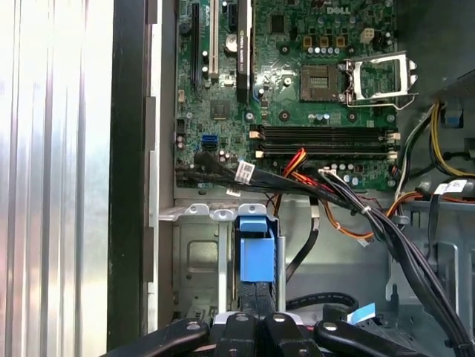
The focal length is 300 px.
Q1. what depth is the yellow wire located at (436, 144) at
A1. Approximately 30.0 cm

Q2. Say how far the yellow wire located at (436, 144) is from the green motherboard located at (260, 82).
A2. Approximately 19.5 cm

